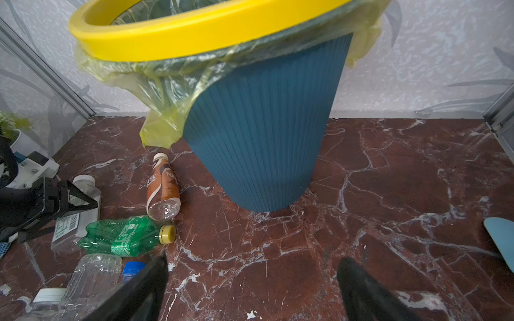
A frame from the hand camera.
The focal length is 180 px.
Which way should I slide the crop box to centre the green bottle at 125,237, left or right? Return JSON. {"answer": "left"}
In the camera image, which side of the green bottle at 125,237, right or left, is the one nearer the gripper? Return JSON. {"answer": "right"}
